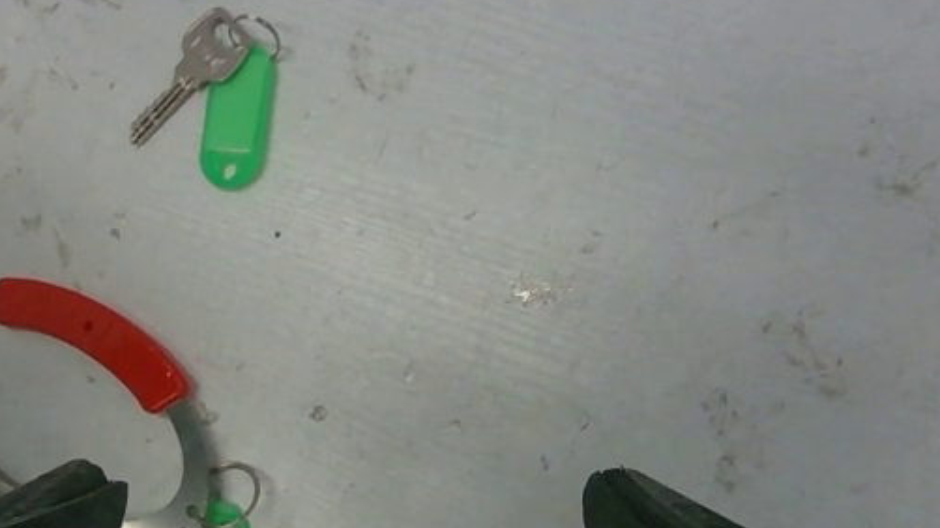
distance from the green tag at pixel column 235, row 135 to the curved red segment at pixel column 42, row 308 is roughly 8.8cm
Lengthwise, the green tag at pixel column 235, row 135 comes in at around 4.2cm.
